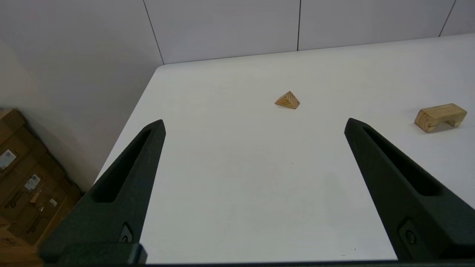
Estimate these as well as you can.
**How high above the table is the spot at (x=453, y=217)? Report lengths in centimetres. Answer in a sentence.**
Its height is 22.4 cm.

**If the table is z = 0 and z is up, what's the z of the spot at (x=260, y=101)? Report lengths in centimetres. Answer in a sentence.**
It's 0.0 cm up.

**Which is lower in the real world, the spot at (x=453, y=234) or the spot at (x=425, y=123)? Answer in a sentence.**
The spot at (x=425, y=123) is lower.

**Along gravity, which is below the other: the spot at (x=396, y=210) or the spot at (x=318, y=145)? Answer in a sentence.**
The spot at (x=318, y=145) is lower.

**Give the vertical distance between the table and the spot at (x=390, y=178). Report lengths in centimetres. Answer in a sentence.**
Its height is 21.6 cm.

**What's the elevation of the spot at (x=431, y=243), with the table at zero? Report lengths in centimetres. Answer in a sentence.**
Its height is 21.8 cm.

